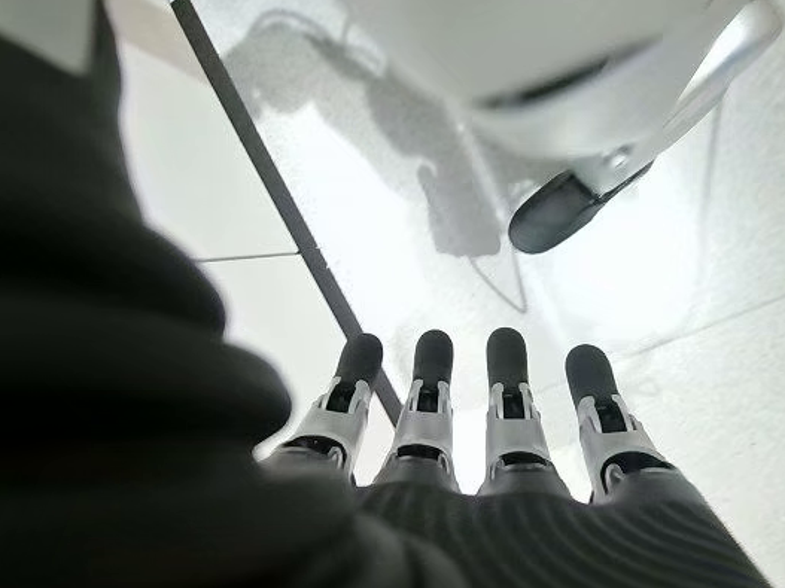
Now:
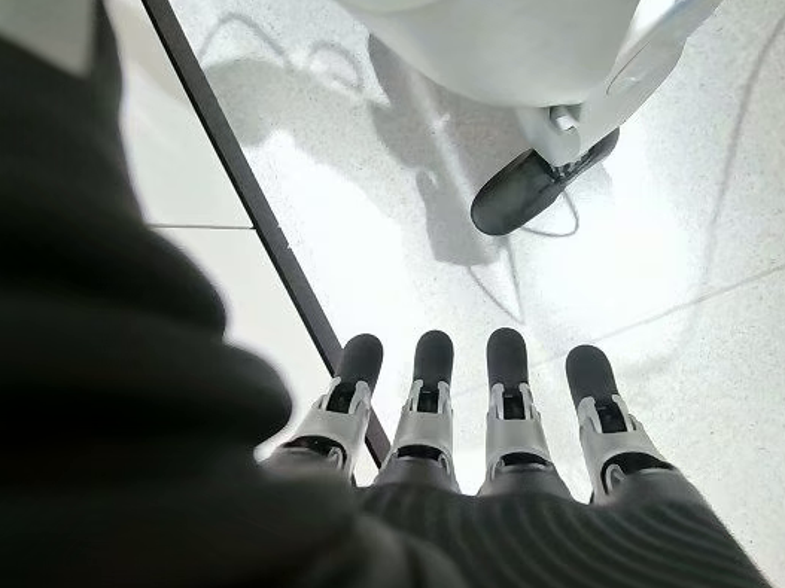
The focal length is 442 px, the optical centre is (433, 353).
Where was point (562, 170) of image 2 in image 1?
[602, 193]
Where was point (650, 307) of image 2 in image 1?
[689, 322]
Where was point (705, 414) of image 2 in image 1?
[746, 426]
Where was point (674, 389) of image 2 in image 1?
[714, 402]
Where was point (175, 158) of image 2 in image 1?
[232, 194]
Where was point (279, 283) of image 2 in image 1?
[328, 308]
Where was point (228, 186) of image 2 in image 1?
[275, 214]
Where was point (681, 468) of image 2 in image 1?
[722, 479]
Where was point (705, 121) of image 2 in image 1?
[743, 140]
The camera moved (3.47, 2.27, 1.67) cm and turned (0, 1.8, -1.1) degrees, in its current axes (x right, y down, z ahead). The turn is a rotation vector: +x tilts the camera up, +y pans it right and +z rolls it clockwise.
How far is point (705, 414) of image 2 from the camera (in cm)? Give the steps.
In image 1: (746, 426)
Lens distortion: small
Corrected for the turn = (746, 426) rotated by (0, -1.8, 1.1) degrees = (724, 430)
Disparity in x = 724 − 705 = 19 px
Pixels from centre = 724 − 433 = 291 px
Depth = (focal length × move right − pixels from centre × move ahead) ÷ disparity = (442 × 3.47 − 291 × 1.67) ÷ 19 = (1533.74 − 485.97) ÷ 19 = 1047.77 ÷ 19 = 55.1 cm
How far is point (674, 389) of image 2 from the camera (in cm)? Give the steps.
In image 1: (714, 402)
Lens distortion: small
Corrected for the turn = (714, 402) rotated by (0, -1.8, 1.1) degrees = (694, 406)
Disparity in x = 694 − 674 = 20 px
Pixels from centre = 694 − 433 = 261 px
Depth = (focal length × move right − pixels from centre × move ahead) ÷ disparity = (442 × 3.47 − 261 × 1.67) ÷ 20 = (1533.74 − 435.87) ÷ 20 = 1097.87 ÷ 20 = 54.9 cm
